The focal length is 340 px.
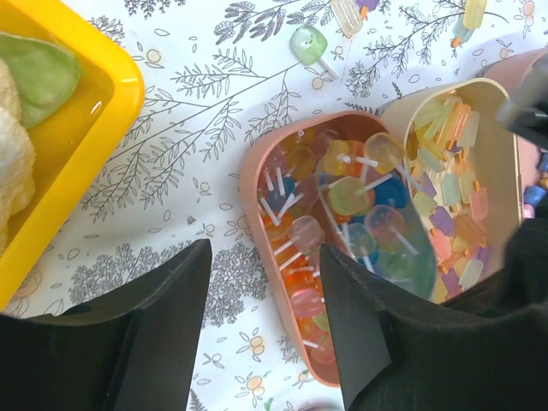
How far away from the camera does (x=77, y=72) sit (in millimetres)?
154

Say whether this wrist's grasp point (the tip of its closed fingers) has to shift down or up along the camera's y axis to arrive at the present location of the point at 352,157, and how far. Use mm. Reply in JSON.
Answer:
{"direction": "up", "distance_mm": 49}

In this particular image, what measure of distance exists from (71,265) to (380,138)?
204 millimetres

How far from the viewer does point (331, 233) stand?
21.9 cm

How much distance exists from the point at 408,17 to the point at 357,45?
4.8 cm

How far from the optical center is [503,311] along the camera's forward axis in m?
0.142

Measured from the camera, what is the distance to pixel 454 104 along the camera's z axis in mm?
243

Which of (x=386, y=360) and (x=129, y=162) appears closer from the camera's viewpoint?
(x=386, y=360)

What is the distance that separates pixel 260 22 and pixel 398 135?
11.3 centimetres

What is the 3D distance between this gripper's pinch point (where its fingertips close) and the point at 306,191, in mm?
83

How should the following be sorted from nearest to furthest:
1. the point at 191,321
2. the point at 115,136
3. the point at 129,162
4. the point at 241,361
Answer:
the point at 191,321, the point at 115,136, the point at 129,162, the point at 241,361

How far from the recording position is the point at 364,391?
83 millimetres

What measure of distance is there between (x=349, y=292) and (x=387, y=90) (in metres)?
0.202

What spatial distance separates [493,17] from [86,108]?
311mm

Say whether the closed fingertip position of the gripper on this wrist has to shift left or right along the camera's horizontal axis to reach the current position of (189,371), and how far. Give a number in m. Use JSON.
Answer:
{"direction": "left", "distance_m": 0.025}

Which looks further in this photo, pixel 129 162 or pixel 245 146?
pixel 245 146

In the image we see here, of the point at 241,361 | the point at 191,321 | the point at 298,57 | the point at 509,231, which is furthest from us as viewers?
the point at 509,231

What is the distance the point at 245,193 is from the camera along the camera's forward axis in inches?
8.16

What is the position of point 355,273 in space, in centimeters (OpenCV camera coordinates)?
(2.7, 2.0, 10.3)

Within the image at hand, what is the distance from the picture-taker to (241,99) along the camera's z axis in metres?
0.216

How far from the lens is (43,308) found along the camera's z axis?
0.665 ft

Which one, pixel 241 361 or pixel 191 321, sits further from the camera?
pixel 241 361

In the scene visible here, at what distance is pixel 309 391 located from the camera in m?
0.286

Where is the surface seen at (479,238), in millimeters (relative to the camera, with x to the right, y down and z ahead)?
(186, 26, 291)

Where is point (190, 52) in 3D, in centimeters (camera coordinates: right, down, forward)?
(-4.6, -9.4, 20.0)

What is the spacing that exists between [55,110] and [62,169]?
53mm

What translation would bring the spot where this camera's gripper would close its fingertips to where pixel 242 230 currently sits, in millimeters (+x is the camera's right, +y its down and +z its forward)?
(-16, -3, 86)
